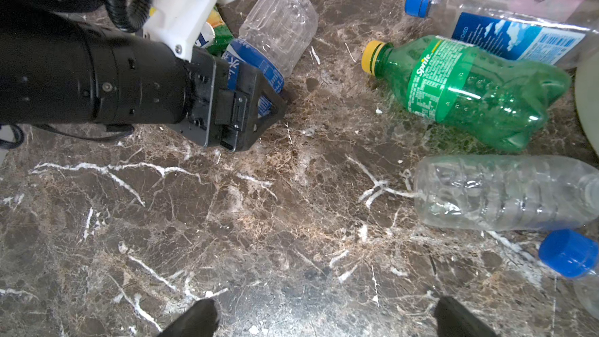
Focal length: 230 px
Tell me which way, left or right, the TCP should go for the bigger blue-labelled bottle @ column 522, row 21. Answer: Right.
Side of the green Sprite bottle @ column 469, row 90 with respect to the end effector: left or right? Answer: Right.
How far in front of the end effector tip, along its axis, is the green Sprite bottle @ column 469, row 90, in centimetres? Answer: 12.2 centimeters.
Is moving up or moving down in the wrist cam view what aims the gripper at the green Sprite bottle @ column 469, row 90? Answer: Up.
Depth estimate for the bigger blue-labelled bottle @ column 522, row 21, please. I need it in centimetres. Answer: 18.5 centimeters.
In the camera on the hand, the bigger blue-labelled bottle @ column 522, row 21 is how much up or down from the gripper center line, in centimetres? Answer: Up 11.2 centimeters.
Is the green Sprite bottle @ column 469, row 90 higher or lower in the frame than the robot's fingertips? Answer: Higher.
